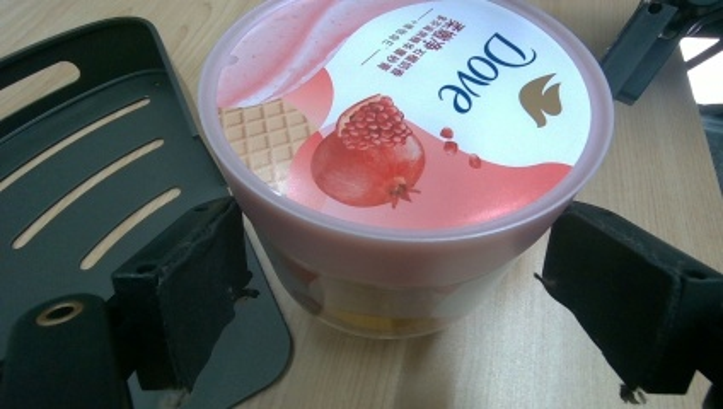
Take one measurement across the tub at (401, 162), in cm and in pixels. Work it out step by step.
Actual size ~ 6.8 cm
Edges: (222, 169), (595, 169)
Size in the image = 595 - 222 = 373 px
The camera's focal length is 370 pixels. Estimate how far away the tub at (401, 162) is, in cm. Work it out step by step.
Depth = focal length * actual size / size in the image = 370 * 6.8 / 373 = 6.7 cm
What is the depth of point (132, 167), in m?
0.204
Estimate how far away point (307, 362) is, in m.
0.149
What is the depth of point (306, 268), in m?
0.077
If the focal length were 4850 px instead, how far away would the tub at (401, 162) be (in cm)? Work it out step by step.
Depth = focal length * actual size / size in the image = 4850 * 6.8 / 373 = 88.4 cm
